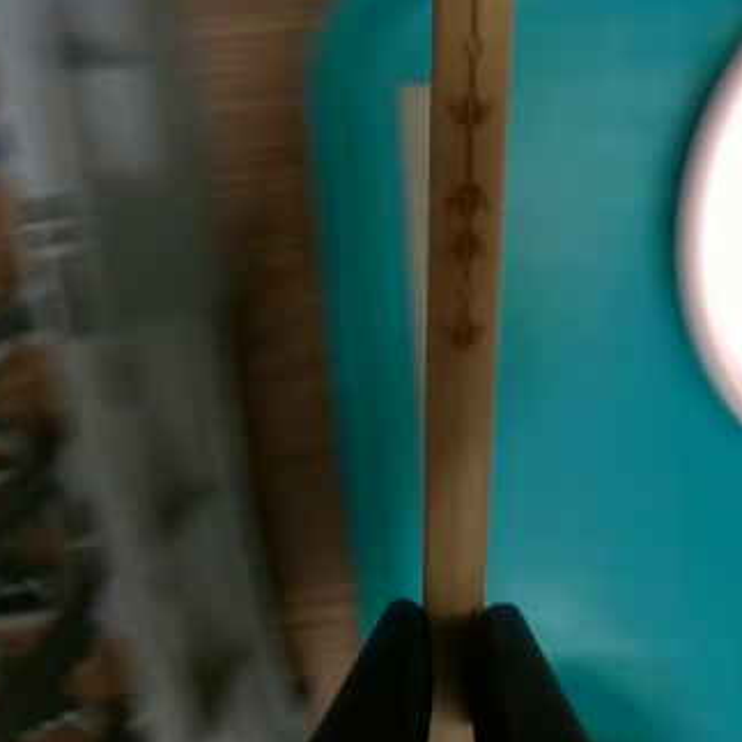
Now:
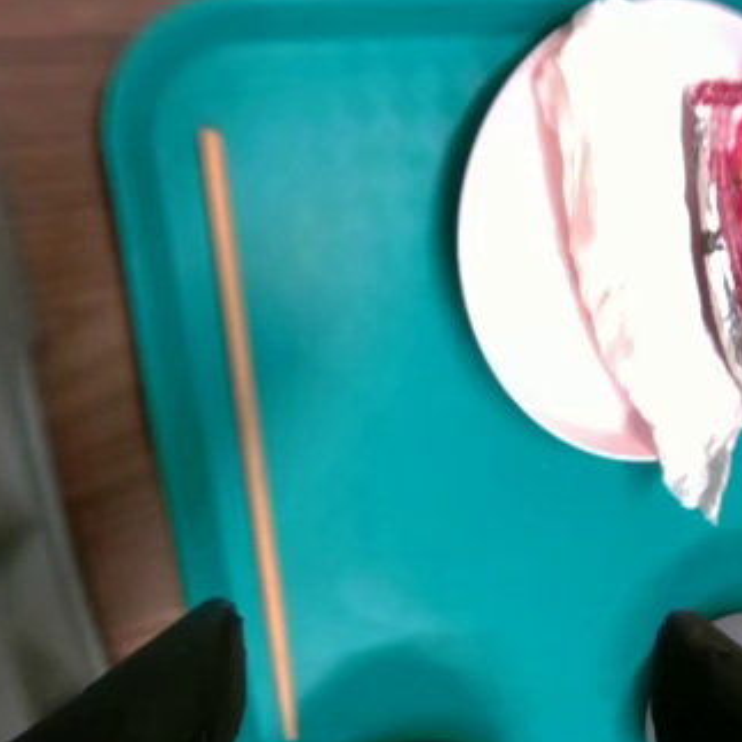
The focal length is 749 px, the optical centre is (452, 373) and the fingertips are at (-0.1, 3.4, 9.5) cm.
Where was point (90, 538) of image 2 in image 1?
[275, 503]
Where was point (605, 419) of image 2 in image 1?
out of view
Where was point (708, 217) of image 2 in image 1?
out of view
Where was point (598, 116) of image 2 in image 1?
out of view
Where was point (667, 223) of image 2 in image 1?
out of view
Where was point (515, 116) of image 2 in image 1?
out of view
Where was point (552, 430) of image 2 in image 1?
out of view
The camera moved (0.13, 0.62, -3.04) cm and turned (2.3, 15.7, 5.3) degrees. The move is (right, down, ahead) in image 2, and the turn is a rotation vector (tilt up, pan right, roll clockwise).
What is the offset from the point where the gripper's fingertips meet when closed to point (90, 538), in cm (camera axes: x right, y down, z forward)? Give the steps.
In image 1: (275, 503)
Lens distortion: small
With the camera's turn undone = (275, 503) rotated by (-2.3, -15.7, -5.3) degrees = (51, 579)
Disparity in y = 579 - 538 = 41 px
Pixels from centre = 579 - 373 = 206 px
Depth = (focal length * move down - pixels from centre * move ahead) / disparity = (749 * 0.62 - 206 * (-3.04)) / 41 = (464.38 - (-626.24)) / 41 = 1090.62 / 41 = 26.6 cm
Right of the camera = (x - centre x) * depth / focal length = (90 - 452) * 26.6 / 749 = -12.9 cm
Down from the camera = (y - centre y) * depth / focal length = (538 - 373) * 26.6 / 749 = 5.9 cm
From the fingertips = (right, down, depth) - fingertips = (-12.9, 5.9, 26.6) - (-0.1, 3.4, 9.5) = (-12.8, 2.5, 17.1) cm
Would closing now pinch that exact spot? no
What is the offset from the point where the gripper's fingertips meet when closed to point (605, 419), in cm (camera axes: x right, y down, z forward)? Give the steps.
In image 1: out of view, so can't triangulate
Estimated depth: about 31.3 cm
Right of the camera = (x - centre x) * depth / focal length = (605 - 452) * 31.3 / 749 = 6.4 cm
Down from the camera = (y - centre y) * depth / focal length = (419 - 373) * 31.3 / 749 = 1.9 cm
From the fingertips = (right, down, depth) - fingertips = (6.4, 1.9, 31.3) - (-0.1, 3.4, 9.5) = (6.5, -1.5, 21.8) cm
Would closing now pinch that exact spot? no
